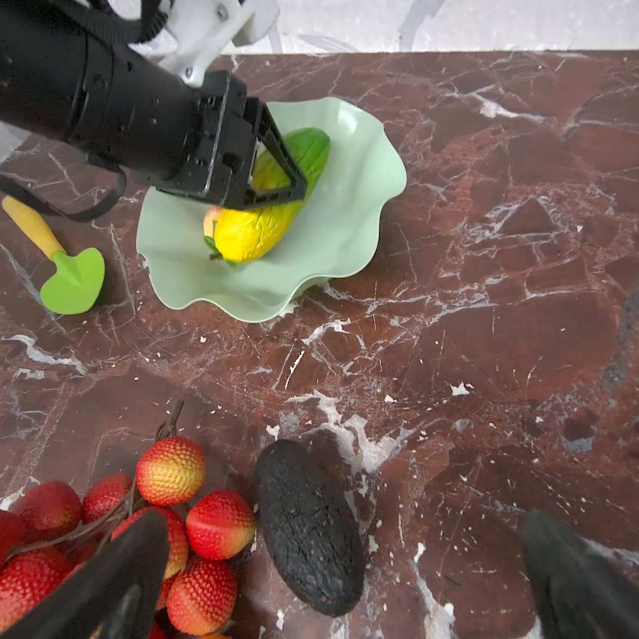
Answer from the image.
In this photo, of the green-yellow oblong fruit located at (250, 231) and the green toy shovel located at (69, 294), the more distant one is the green toy shovel.
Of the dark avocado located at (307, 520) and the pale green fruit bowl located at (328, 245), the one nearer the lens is the dark avocado.
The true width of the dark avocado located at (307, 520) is 1.9 inches.
